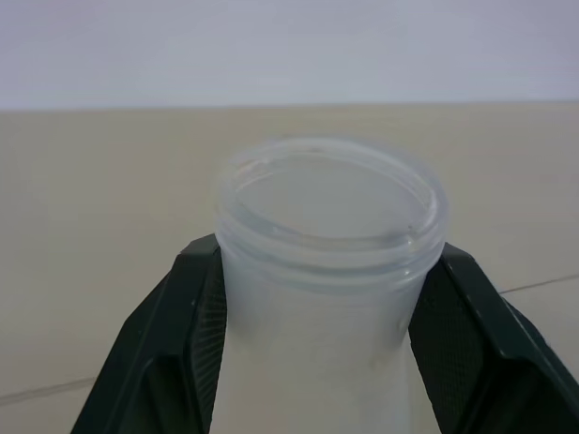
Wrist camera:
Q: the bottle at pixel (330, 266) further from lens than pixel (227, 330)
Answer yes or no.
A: no
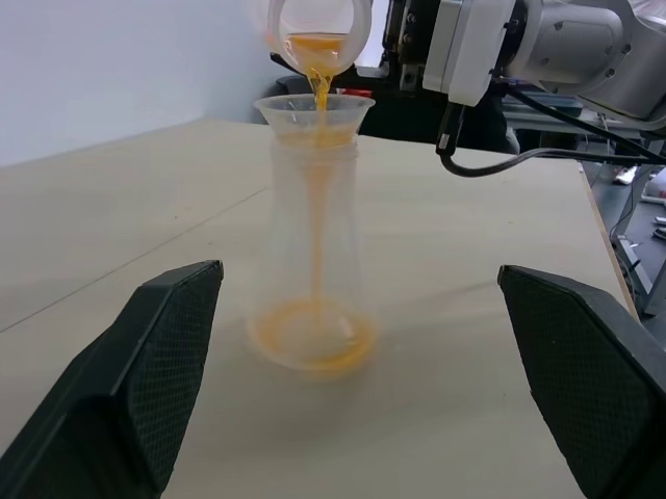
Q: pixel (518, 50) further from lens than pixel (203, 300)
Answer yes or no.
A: yes
